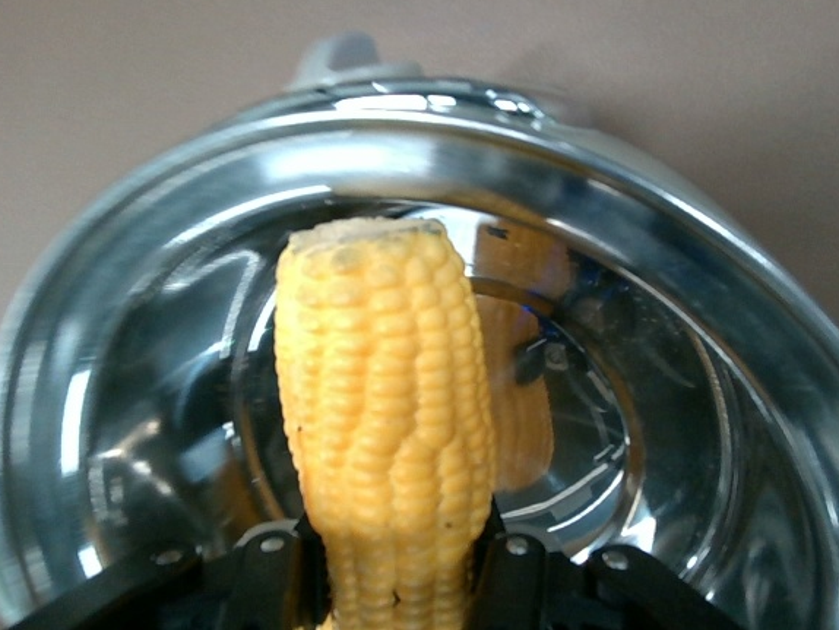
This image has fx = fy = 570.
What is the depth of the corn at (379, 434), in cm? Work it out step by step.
True span ~ 4.0 cm
Endpoints: (289, 446), (489, 421)
Apparent span = sqrt((489 - 289)**2 + (446 - 421)**2) = 202 px
Depth = focal length * true span / apparent span = 570 * 4.0 / 202 = 11.3 cm
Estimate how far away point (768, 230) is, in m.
0.22
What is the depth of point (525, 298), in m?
0.16
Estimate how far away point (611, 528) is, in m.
0.18
